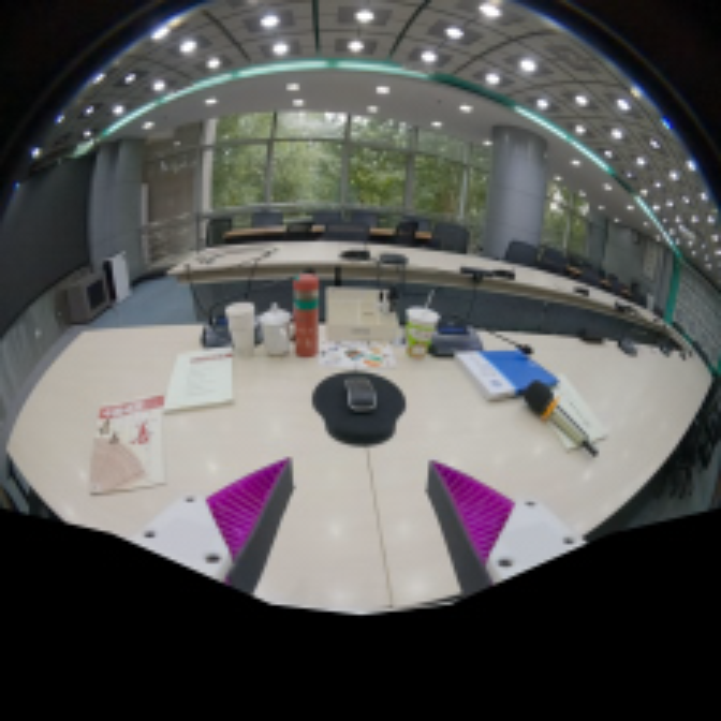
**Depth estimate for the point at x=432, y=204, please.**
517.8 cm

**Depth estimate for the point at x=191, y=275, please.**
170.1 cm

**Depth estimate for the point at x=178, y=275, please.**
168.6 cm

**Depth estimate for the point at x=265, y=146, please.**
388.1 cm

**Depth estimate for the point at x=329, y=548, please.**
34.0 cm

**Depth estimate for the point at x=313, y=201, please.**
477.1 cm

